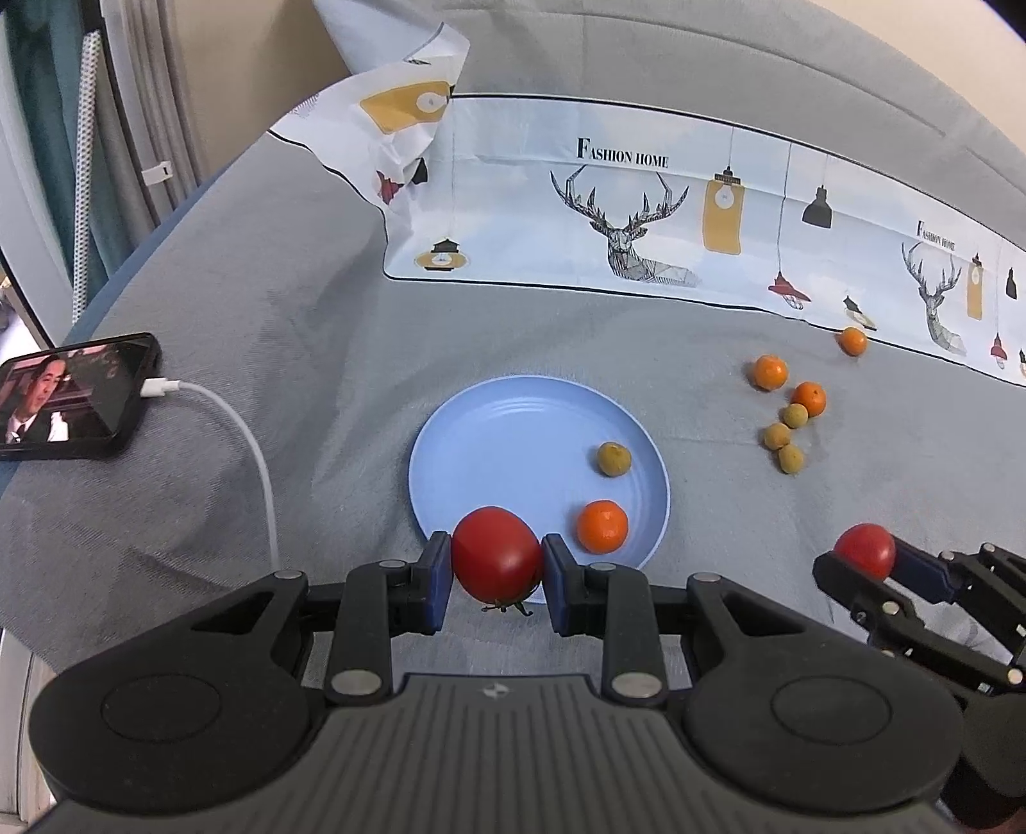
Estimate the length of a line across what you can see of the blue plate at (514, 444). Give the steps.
True size ≈ 19.7 cm
Edge pixels: (414, 444), (669, 488)
Size in the image = √((669 − 414)² + (488 − 444)²) = 259 px
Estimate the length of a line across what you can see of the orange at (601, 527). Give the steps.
True size ≈ 3.7 cm
Edge pixels: (576, 527), (628, 527)
Size in the image = 628 − 576 = 52 px
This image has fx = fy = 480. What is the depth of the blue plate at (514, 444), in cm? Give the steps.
Distance = focal length × true size / size in the image = 480 × 19.7 / 259 = 36.5 cm
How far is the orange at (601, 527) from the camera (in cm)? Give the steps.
Distance = focal length × true size / size in the image = 480 × 3.7 / 52 = 34.2 cm
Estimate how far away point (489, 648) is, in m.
0.279
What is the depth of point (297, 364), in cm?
31.4
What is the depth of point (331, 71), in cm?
58.7
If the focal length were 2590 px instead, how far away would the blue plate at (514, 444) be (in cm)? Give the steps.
Distance = focal length × true size / size in the image = 2590 × 19.7 / 259 = 197.0 cm
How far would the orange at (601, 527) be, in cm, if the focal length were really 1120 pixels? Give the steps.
Distance = focal length × true size / size in the image = 1120 × 3.7 / 52 = 79.7 cm
